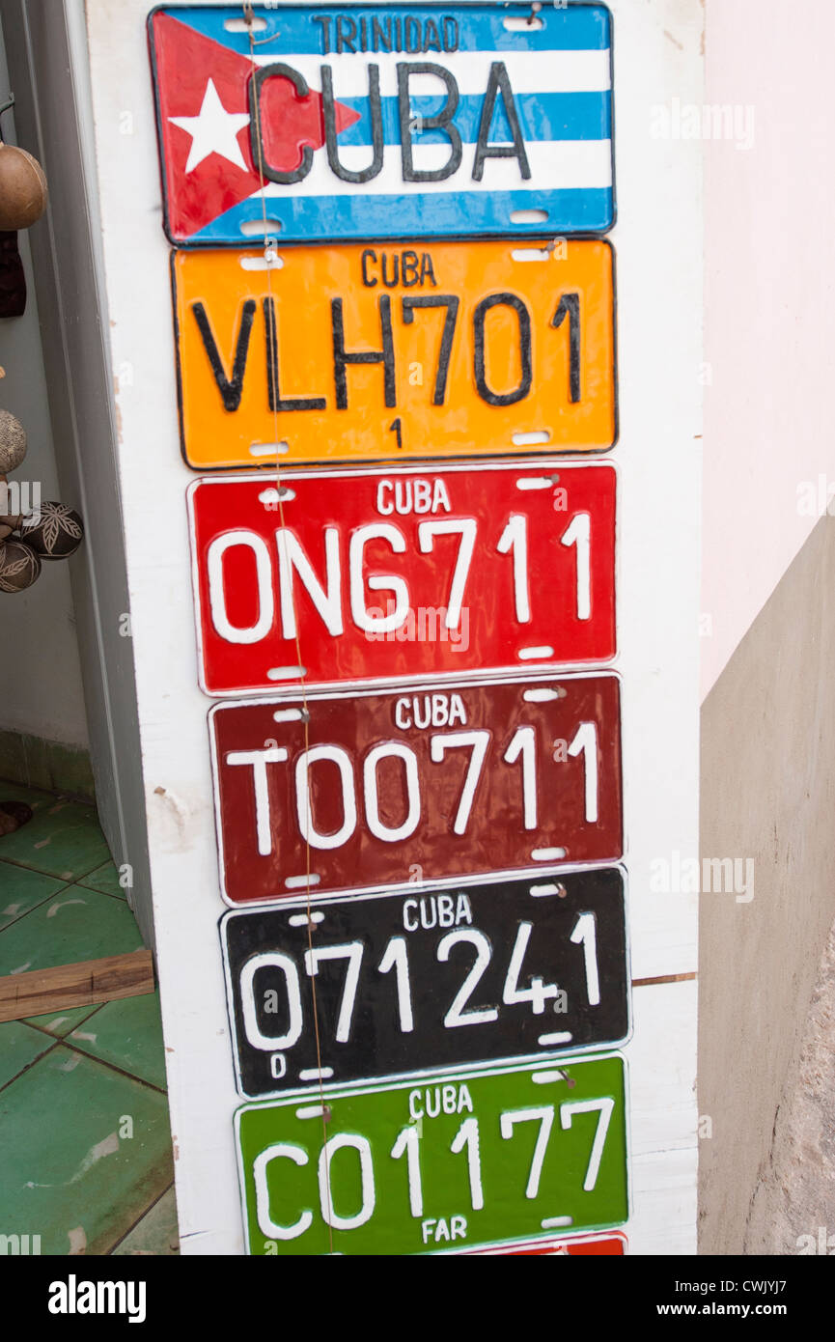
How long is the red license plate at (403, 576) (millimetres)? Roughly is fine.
296 mm
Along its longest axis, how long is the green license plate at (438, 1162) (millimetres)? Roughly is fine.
297 mm
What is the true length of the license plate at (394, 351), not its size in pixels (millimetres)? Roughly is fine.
297 mm
